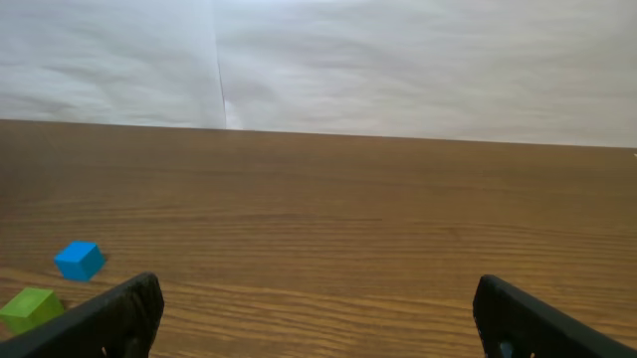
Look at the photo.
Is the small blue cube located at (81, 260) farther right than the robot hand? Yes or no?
No
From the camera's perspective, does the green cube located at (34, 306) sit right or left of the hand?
Left
